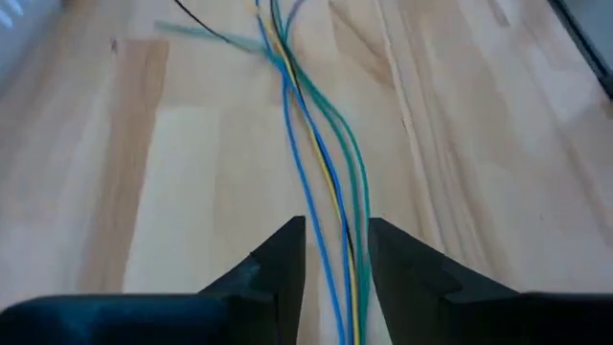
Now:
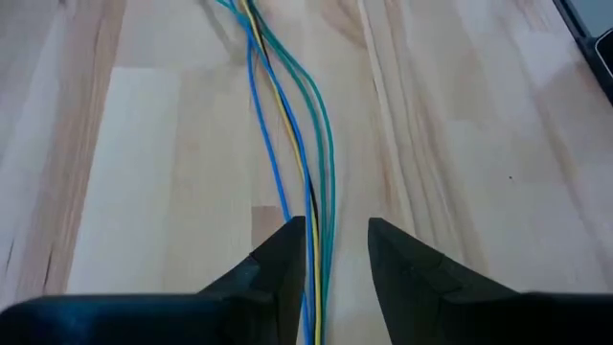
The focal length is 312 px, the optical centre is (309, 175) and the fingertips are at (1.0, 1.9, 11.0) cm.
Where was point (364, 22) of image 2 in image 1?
[391, 62]
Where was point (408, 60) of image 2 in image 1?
[435, 97]
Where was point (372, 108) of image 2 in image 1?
[402, 148]
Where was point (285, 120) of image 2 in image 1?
[320, 158]
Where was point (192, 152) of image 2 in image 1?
[231, 181]
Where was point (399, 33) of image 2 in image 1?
[426, 71]
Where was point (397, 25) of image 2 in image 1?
[424, 63]
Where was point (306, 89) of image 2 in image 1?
[339, 131]
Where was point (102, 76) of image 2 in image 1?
[150, 113]
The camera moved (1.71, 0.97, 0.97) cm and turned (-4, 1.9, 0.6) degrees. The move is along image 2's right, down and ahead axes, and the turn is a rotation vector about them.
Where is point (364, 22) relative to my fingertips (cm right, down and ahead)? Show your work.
In image 1: (391, 62)
Lens distortion: small
Corrected for the turn = (391, 62) rotated by (4, -1.9, -0.6) degrees = (381, 37)
Parallax in x = 381 - 364 = 17 px
Pixels from centre = 381 - 309 = 72 px
Depth = (focal length × move right - pixels from centre × move ahead) / parallax = (312 × 1.71 - 72 × 0.97) / 17 = (533.52 - 69.84) / 17 = 463.68 / 17 = 27.3 cm
Right of the camera = (x - centre x) × depth / focal length = (364 - 309) × 27.3 / 312 = 4.8 cm
Down from the camera = (y - centre y) × depth / focal length = (22 - 175) × 27.3 / 312 = -13.4 cm
Offset = (right, down, depth) - fingertips = (4.8, -13.4, 27.3) - (1.0, 1.9, 11.0) = (3.8, -15.3, 16.3) cm
Between the fingers? no
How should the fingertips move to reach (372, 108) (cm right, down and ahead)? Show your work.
In image 1: (402, 148)
Lens distortion: small
Corrected for the turn = (402, 148) rotated by (4, -1.9, -0.6) degrees = (391, 125)
Parallax in x = 391 - 372 = 19 px
Pixels from centre = 391 - 309 = 82 px
Depth = (focal length × move right - pixels from centre × move ahead) / parallax = (312 × 1.71 - 82 × 0.97) / 19 = (533.52 - 79.54) / 19 = 453.98 / 19 = 23.9 cm
Right of the camera = (x - centre x) × depth / focal length = (372 - 309) × 23.9 / 312 = 4.8 cm
Down from the camera = (y - centre y) × depth / focal length = (108 - 175) × 23.9 / 312 = -5.1 cm
Offset = (right, down, depth) - fingertips = (4.8, -5.1, 23.9) - (1.0, 1.9, 11.0) = (3.8, -7.0, 12.9) cm
Between the fingers? no
